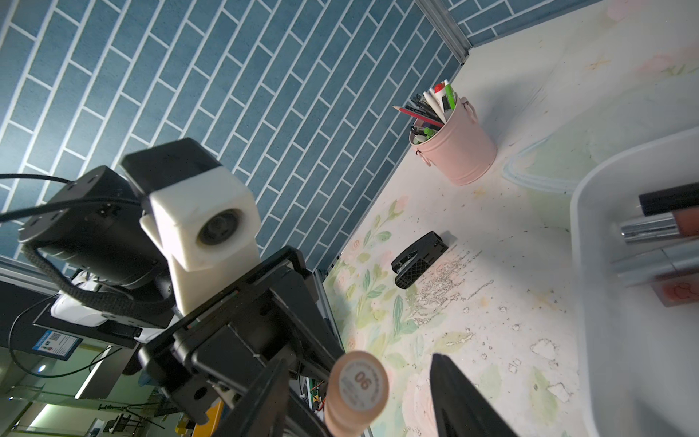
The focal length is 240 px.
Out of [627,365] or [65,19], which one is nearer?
[627,365]

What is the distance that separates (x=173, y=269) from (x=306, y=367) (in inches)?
4.02

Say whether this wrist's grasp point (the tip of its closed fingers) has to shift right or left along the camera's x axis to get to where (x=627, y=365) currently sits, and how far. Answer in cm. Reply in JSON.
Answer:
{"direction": "right", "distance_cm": 22.9}

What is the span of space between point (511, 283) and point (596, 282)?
0.323 ft

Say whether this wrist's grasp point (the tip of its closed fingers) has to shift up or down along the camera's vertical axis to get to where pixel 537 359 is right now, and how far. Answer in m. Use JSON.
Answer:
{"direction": "down", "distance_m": 0.076}

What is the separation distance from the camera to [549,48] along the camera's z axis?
1.399 ft

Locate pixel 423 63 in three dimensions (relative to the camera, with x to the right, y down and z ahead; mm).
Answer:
(196, -420, 680)

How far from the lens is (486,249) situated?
0.353 meters

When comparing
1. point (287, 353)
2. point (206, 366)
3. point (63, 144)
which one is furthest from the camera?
point (63, 144)

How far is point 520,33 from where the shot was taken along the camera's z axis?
19.87 inches

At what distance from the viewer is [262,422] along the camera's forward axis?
7.2 cm

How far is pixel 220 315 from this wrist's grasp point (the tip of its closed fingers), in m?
0.078

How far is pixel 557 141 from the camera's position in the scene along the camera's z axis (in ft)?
1.120

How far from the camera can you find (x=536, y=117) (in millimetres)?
386

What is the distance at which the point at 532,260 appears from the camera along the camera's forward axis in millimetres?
300

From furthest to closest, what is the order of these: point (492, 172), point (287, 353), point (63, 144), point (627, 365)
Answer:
point (63, 144), point (492, 172), point (627, 365), point (287, 353)

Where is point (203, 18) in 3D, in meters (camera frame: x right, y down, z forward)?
(-0.304, -0.394, 0.498)

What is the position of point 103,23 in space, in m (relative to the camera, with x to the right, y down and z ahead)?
(-0.458, -0.348, 0.451)

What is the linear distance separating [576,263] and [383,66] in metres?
0.622

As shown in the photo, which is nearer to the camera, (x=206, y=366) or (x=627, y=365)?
(x=206, y=366)

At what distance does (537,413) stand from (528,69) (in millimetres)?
502

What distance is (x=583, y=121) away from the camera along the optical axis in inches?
12.81

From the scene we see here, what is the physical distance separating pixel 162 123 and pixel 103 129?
0.339 feet

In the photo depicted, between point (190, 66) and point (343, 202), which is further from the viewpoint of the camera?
point (343, 202)

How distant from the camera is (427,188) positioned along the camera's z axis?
0.520 m

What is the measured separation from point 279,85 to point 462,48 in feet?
1.656

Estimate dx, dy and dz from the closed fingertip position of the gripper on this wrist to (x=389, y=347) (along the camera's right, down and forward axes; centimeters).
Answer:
(6.1, 13.6, 31.3)
